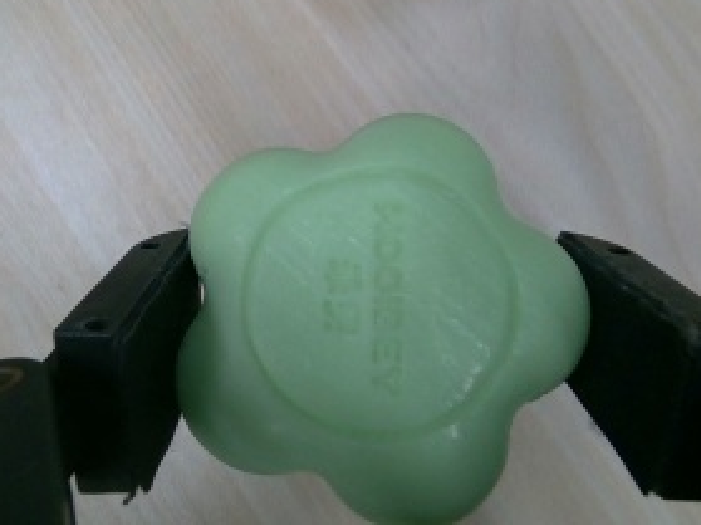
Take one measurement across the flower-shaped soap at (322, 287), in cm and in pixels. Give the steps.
Actual size ≈ 5.5 cm
Opposite edges: (192, 238), (561, 379)
Size in the image = sqrt((561 - 192)^2 + (379 - 238)^2) = 395 px
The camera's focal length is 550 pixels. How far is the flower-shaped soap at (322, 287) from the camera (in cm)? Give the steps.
Distance from the camera = focal length * actual size / size in the image = 550 * 5.5 / 395 = 7.7 cm
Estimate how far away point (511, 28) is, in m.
0.162
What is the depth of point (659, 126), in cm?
16.3
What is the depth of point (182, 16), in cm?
16.1
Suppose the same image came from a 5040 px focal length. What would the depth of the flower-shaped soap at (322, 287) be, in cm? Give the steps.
Distance from the camera = focal length * actual size / size in the image = 5040 * 5.5 / 395 = 70.2 cm
